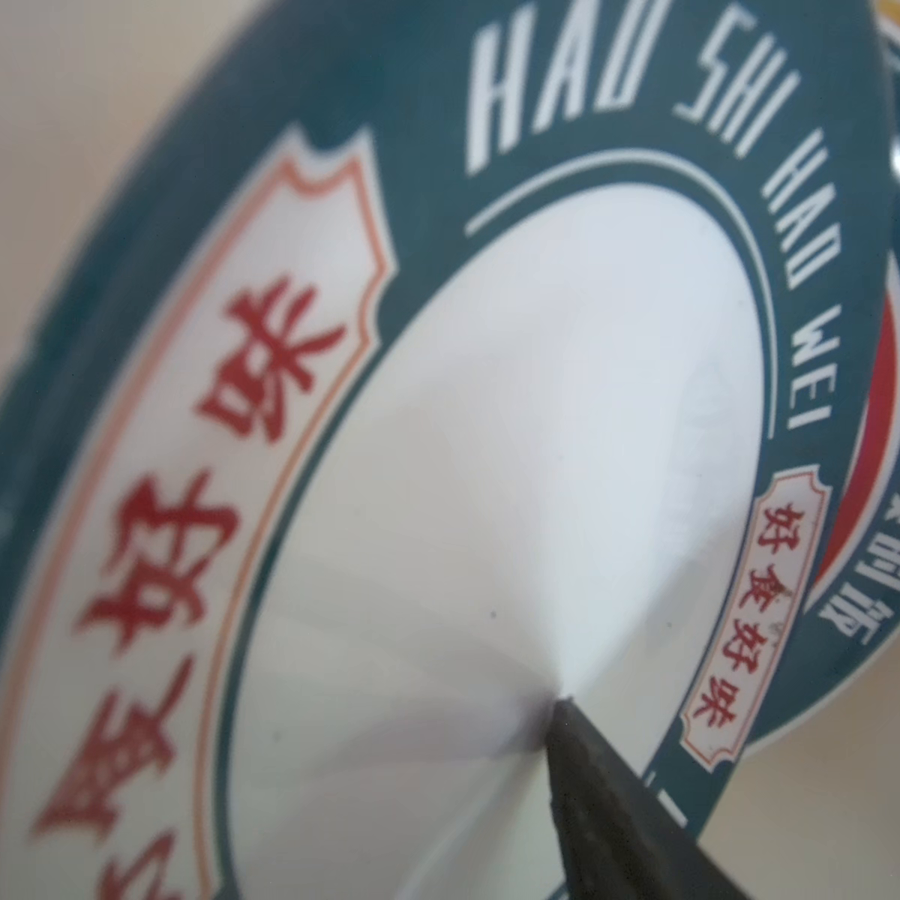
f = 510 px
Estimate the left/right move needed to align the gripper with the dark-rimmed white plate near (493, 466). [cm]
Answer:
Just about 1.5 cm right.
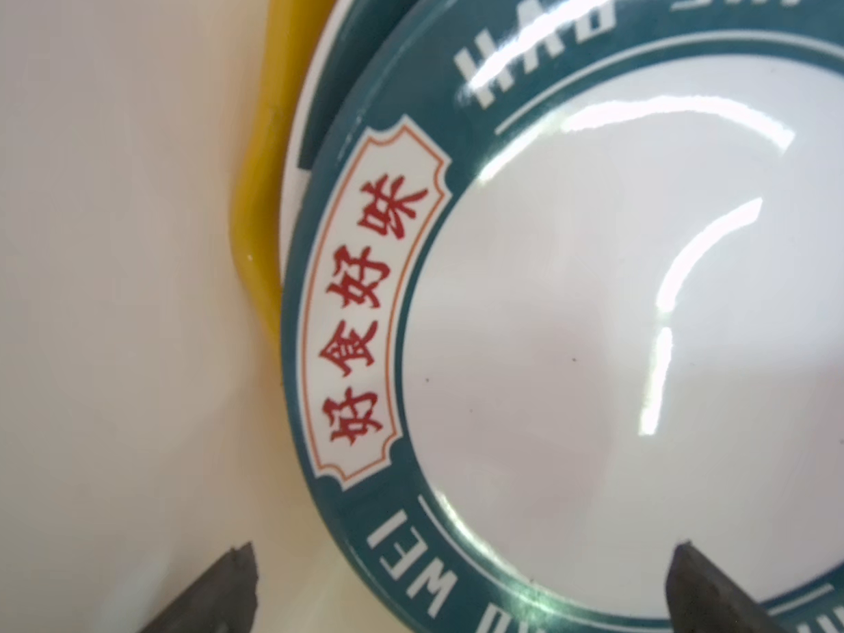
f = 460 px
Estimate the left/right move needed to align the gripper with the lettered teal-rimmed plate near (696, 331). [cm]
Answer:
Just about 5.6 cm right.
